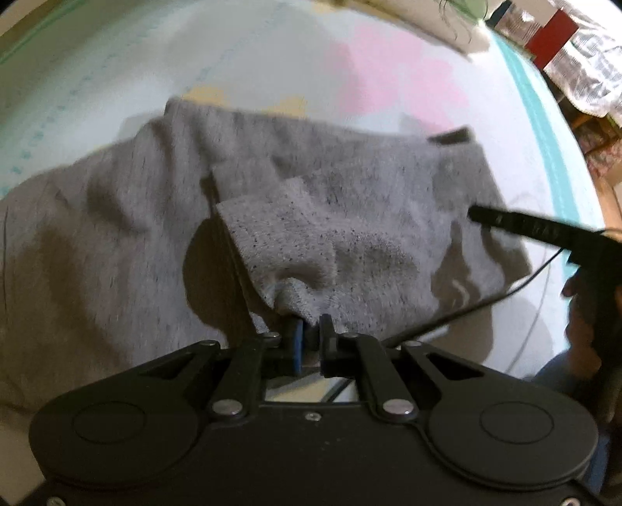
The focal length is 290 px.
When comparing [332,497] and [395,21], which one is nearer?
[332,497]

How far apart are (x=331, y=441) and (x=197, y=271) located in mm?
164

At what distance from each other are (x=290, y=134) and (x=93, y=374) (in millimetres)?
241

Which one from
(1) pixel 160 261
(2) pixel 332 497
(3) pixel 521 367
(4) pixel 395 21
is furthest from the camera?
(4) pixel 395 21

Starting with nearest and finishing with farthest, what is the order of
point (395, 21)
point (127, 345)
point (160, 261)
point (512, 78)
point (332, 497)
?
point (332, 497) → point (127, 345) → point (160, 261) → point (395, 21) → point (512, 78)

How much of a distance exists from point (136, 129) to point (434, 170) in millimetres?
276

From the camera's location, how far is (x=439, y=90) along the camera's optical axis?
0.378m

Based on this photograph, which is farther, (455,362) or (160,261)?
(160,261)

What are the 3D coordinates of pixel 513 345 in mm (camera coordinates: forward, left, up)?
(262, -221, -96)

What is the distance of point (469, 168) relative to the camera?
0.782 ft

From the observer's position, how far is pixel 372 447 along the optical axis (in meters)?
0.049

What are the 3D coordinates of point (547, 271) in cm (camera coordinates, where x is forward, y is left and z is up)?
(31.9, -32.9, -1.7)

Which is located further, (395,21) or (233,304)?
(395,21)

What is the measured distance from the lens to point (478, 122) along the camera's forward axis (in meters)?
0.380

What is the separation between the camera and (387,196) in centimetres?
21.2

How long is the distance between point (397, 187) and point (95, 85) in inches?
13.99

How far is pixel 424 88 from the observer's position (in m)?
0.365

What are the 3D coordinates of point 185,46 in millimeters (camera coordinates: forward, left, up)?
(272, 169, 274)

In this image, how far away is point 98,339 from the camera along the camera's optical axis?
0.149 meters

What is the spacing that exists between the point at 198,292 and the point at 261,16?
43.6 centimetres

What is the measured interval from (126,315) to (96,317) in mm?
23

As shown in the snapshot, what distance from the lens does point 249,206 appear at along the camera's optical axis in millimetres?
182

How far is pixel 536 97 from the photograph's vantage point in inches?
22.01
